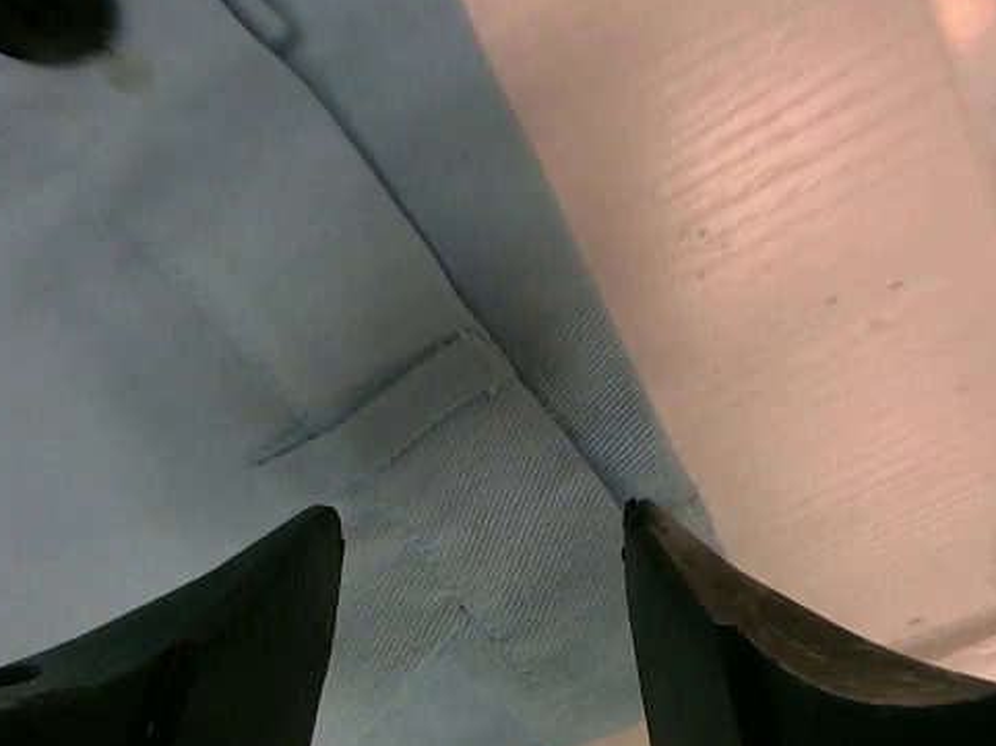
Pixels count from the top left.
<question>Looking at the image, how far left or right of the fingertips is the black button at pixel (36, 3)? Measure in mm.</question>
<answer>Left 68 mm.</answer>
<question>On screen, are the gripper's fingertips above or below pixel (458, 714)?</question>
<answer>Above.</answer>
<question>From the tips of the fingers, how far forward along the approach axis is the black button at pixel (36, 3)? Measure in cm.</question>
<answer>4.8 cm.</answer>
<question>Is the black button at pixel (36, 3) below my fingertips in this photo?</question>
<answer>No.</answer>
